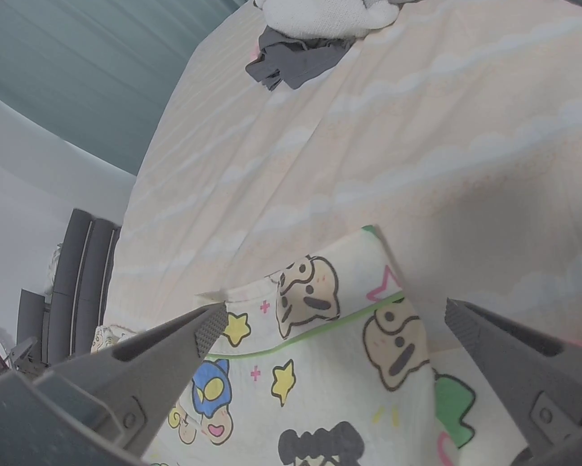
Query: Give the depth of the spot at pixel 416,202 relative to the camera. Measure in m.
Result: Estimated at 0.111 meters.
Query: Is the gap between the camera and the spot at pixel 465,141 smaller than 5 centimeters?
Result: No
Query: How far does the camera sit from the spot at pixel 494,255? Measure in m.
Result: Somewhere near 0.081 meters.
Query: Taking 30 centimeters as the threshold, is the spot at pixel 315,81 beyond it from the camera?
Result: No
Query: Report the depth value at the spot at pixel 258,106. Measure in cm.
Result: Roughly 25.3 centimeters.
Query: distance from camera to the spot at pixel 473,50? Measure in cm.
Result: Somewhere near 9.8 centimeters.
